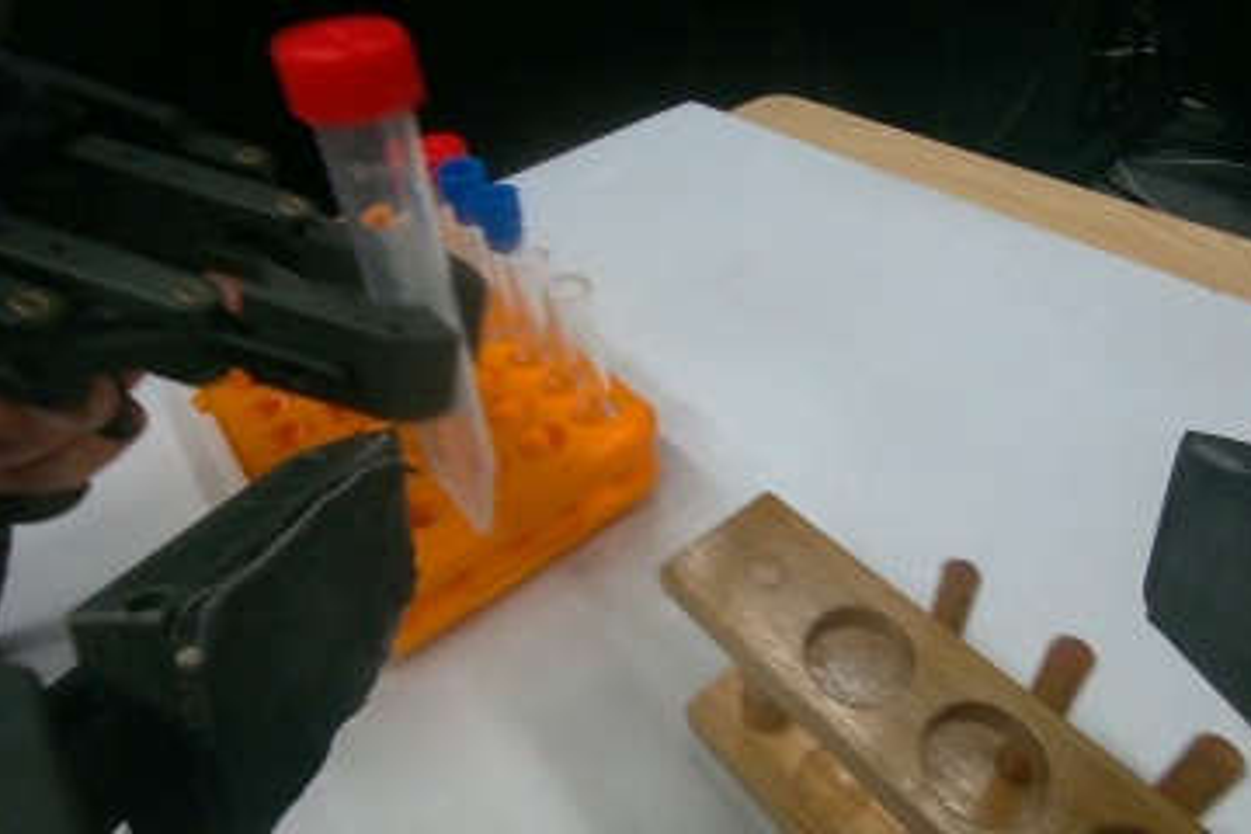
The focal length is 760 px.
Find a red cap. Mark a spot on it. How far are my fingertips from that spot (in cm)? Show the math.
Where the fingertips would meet: pixel (760, 460), depth ~ 11.2 cm
Red cap: pixel (345, 64), depth ~ 11.6 cm
Ahead = object depth - fingertip depth = 11.6 - 11.2 = 0.4 cm
Right of the fingertips ~ -6.4 cm
Down from the fingertips ~ -6.1 cm
Straight-line distance = sqrt(ahead**2 + right**2 + down**2) = sqrt(0.4**2 + (-6.4)**2 + (-6.1)**2) = 8.9 cm
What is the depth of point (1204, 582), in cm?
7.7
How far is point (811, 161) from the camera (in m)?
0.511
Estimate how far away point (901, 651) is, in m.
0.158
